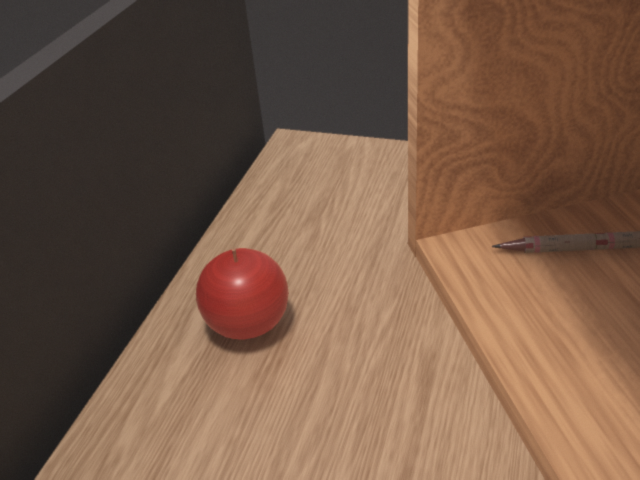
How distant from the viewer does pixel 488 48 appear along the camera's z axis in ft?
1.503

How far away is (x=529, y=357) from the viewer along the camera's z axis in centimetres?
44.4

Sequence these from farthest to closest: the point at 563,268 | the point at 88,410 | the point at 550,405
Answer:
the point at 563,268 → the point at 88,410 → the point at 550,405

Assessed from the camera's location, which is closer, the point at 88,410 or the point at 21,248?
the point at 21,248

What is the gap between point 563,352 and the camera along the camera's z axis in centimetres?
44.5

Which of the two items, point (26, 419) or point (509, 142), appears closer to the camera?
point (26, 419)

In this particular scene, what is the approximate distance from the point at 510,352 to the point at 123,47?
1.085ft

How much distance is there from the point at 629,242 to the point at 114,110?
378 mm

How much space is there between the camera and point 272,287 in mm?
471

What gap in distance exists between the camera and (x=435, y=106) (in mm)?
475

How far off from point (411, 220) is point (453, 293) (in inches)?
2.95

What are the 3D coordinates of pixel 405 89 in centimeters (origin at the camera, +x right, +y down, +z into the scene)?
(25.5, -44.8, 209.9)

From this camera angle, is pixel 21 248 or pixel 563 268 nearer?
pixel 21 248

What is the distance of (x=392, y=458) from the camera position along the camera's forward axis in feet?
1.361

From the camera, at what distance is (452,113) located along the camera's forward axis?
1.579 ft

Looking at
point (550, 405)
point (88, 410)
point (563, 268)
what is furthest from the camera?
point (563, 268)

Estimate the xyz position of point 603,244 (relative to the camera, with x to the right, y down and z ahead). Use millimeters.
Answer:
(206, 3, 511)

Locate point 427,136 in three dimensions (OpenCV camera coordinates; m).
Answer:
(0.074, -0.072, 0.488)

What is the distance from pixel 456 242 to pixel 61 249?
283 millimetres

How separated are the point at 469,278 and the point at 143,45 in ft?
0.948

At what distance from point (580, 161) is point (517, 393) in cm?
20.6

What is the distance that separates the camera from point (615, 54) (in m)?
0.486

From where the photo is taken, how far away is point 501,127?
0.499 m
